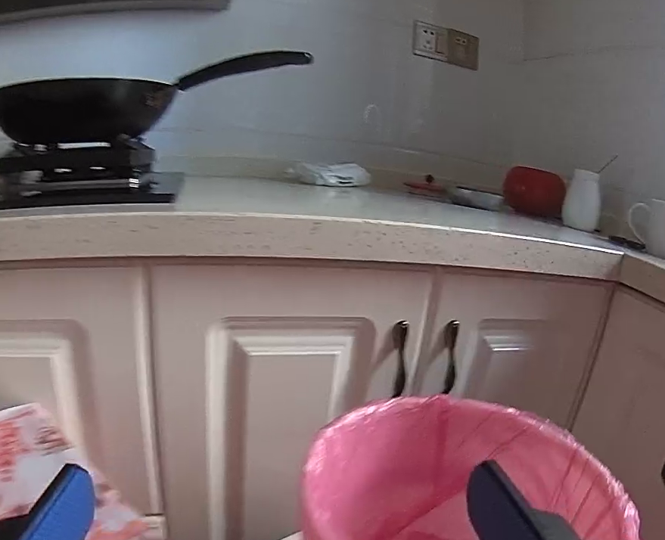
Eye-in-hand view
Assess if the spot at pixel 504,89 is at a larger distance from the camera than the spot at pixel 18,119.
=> yes
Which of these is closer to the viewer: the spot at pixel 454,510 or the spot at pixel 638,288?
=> the spot at pixel 454,510
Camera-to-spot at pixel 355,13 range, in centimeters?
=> 93.7 centimeters
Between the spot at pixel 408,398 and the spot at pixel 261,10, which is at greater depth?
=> the spot at pixel 261,10
